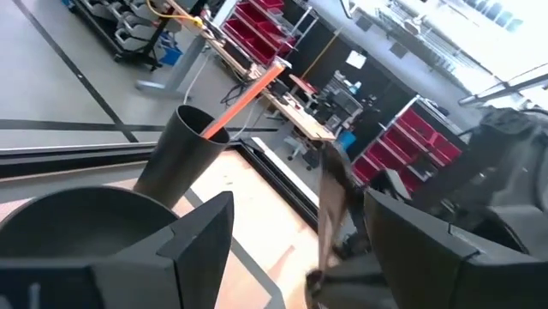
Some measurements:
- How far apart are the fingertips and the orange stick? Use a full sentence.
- The orange stick lies roughly 17.7 cm from the fingertips.
